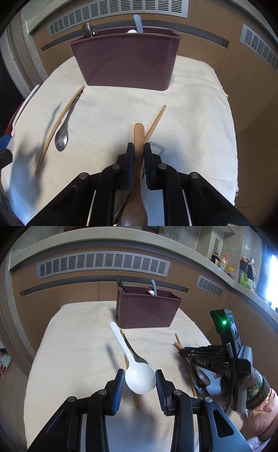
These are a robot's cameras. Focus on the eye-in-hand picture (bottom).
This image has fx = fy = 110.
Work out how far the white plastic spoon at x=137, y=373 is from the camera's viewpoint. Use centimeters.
13.5 cm
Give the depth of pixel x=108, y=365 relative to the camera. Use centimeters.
20.2 cm
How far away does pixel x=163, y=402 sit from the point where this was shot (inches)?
2.8 in
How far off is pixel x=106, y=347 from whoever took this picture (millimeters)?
235 mm
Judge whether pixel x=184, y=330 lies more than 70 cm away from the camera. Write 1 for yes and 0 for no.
0
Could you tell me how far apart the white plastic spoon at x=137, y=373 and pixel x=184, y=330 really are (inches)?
10.9 in
